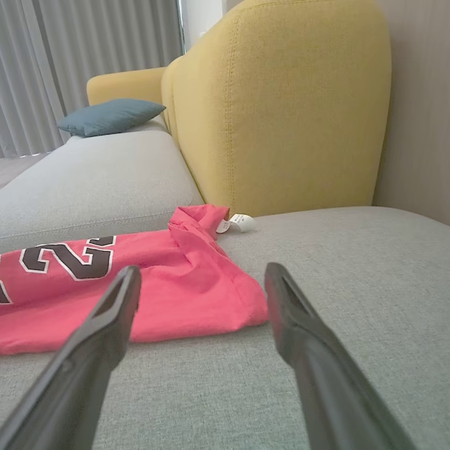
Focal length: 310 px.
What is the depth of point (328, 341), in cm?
7.5
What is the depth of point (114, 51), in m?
3.135
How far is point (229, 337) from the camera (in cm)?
23.4
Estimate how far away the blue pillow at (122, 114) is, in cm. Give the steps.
True span ≈ 54.9 cm
Edge pixels: (63, 130), (160, 104)
Span in pixels = √((160 − 63)² + (130 − 104)²) = 100 px
Distance from the camera = focal length × true span / span in pixels = 310 × 54.9 / 100 = 170.2 cm
